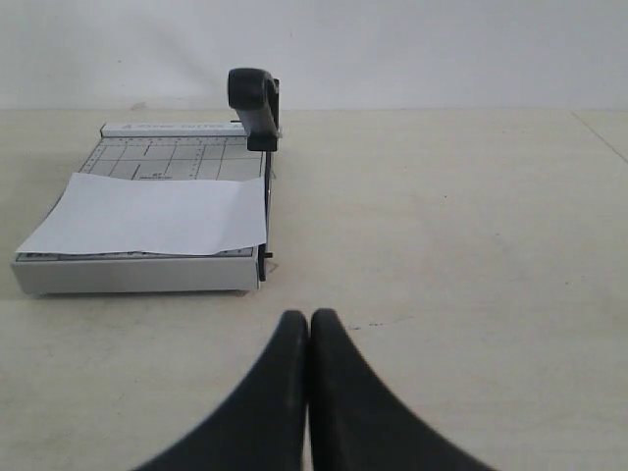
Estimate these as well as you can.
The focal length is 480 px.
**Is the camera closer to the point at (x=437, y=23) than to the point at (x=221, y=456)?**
Nope.

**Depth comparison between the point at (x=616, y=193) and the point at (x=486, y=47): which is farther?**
The point at (x=486, y=47).

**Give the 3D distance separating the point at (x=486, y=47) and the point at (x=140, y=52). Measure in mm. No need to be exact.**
About 444mm.

